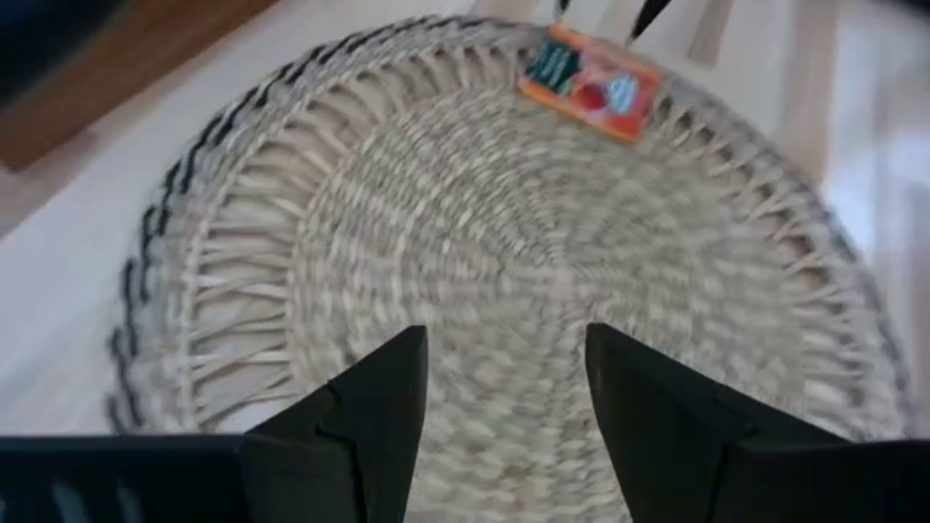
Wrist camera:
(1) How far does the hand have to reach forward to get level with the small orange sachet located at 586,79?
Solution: Approx. 20.7 centimeters.
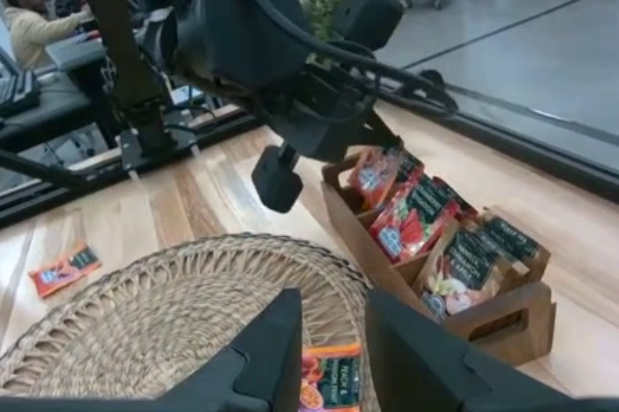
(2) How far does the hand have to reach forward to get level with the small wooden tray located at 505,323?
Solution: Approx. 14.6 centimeters.
